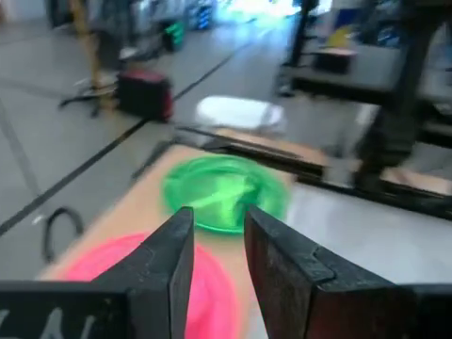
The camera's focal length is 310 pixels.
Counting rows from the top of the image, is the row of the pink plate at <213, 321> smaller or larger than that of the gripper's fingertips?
larger

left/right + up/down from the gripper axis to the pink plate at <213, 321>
right by 0.8 cm, down by 15.9 cm

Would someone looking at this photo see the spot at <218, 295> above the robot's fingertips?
no

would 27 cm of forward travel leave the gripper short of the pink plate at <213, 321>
no

